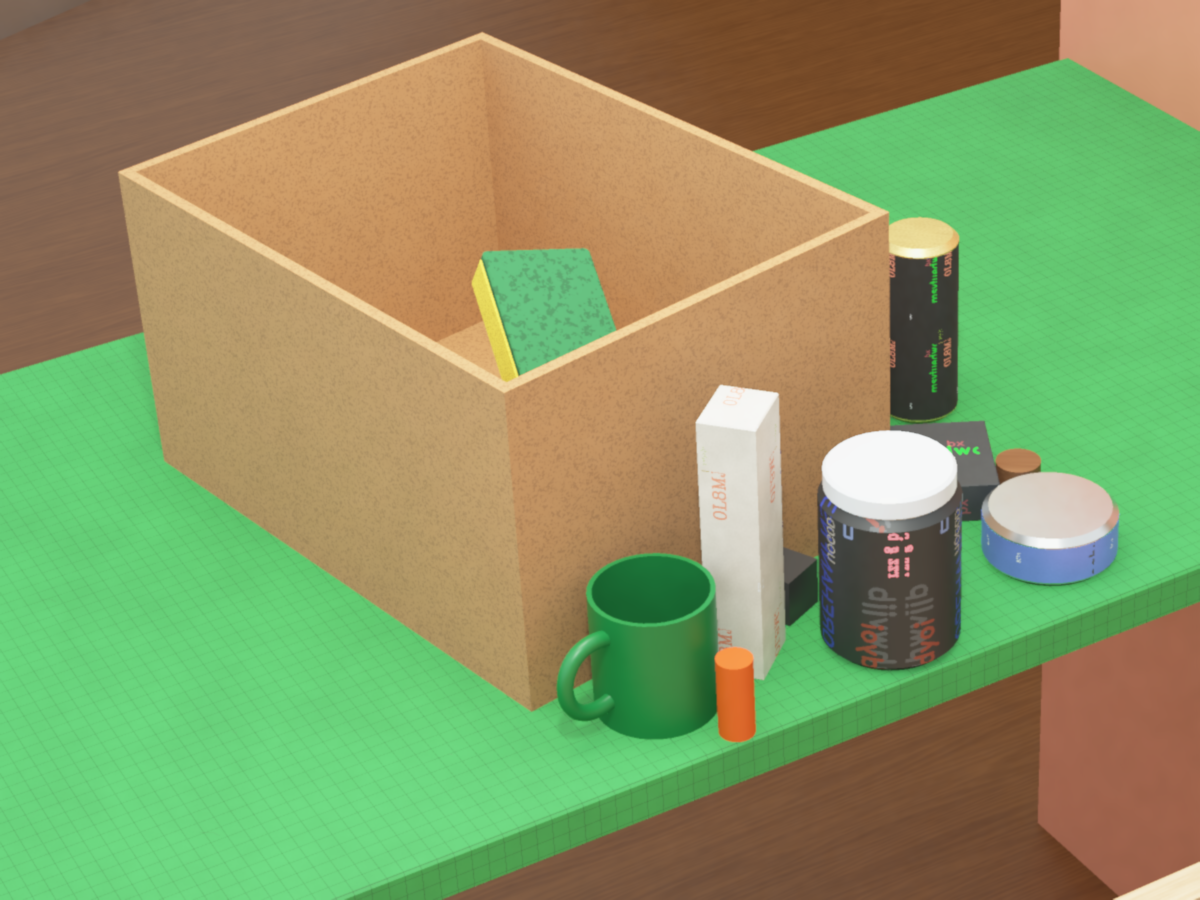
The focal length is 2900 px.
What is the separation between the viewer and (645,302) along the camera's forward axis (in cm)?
198.7

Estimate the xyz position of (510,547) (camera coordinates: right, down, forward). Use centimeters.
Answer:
(-5.1, 5.6, 166.4)

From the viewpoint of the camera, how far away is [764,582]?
1.702 m

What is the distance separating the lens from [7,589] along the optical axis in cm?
186.3

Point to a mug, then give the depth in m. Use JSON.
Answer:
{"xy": [647, 659], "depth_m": 1.659}

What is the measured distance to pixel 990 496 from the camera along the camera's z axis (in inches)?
71.87

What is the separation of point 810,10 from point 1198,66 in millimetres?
2413

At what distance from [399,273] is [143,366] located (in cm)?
20.5

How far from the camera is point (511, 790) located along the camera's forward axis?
1657mm

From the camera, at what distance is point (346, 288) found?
2.025 metres

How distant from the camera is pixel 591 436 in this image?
166.3cm

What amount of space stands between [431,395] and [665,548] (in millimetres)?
180

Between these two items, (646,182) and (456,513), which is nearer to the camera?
(456,513)

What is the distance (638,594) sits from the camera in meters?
1.722

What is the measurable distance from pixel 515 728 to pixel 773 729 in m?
0.152

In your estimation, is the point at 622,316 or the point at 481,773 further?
the point at 622,316

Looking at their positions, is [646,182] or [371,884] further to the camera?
[646,182]

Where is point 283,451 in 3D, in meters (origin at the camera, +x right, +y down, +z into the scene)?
(-0.201, 0.001, 1.841)
